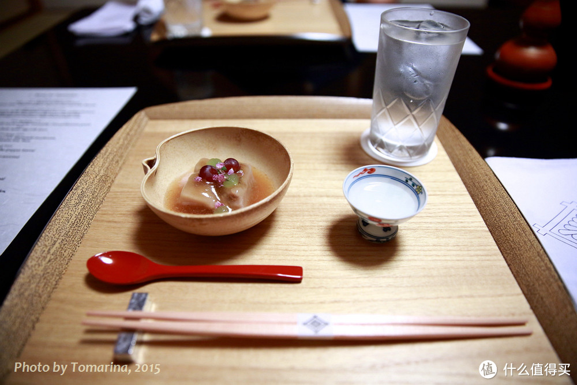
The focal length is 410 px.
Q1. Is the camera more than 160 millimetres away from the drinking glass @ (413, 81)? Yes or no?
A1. Yes

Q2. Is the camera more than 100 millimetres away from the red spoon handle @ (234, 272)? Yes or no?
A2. Yes

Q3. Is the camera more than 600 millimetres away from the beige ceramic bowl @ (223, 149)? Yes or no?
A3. No

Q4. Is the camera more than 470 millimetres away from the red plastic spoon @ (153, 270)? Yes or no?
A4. No

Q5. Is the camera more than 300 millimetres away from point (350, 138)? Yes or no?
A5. Yes

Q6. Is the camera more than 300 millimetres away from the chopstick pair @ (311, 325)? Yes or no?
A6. No

